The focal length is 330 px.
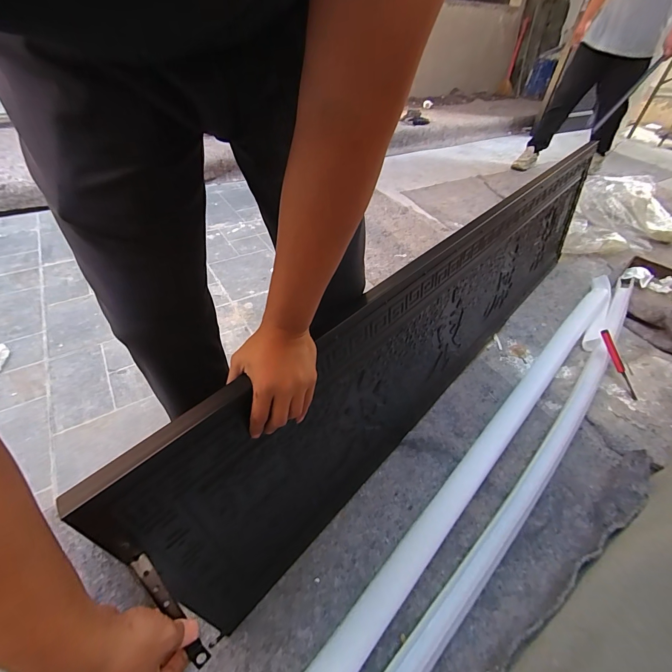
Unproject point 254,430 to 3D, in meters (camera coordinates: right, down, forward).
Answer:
(-0.104, 0.121, 0.419)

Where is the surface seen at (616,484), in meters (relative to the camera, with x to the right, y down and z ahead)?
(0.637, 0.338, 0.745)

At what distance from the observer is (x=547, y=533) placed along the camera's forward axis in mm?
740

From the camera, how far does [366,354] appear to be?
1.866 feet

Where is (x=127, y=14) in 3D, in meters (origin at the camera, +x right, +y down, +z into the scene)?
(-0.176, -0.271, 0.276)

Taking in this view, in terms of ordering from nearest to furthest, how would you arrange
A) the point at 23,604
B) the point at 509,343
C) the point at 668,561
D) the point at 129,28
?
the point at 23,604 → the point at 129,28 → the point at 668,561 → the point at 509,343

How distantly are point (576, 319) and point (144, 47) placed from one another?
138.5 centimetres

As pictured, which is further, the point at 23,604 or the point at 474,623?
the point at 474,623

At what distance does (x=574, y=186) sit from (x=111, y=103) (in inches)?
55.88

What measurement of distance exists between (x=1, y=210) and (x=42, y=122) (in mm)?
1876

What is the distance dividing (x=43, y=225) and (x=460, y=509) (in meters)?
2.13

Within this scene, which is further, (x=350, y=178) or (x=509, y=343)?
(x=509, y=343)

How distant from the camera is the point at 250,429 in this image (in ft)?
1.37

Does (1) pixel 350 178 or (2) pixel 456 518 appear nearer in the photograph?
(1) pixel 350 178

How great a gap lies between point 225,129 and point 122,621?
0.48m

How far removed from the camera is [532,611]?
61.2 centimetres

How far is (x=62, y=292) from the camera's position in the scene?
125.6 centimetres

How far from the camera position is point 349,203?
0.31 meters

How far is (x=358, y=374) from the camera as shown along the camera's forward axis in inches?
22.62

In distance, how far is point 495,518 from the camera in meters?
0.73

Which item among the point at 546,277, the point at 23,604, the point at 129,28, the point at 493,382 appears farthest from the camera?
the point at 546,277

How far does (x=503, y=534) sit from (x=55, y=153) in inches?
37.52

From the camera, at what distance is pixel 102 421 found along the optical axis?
888 millimetres
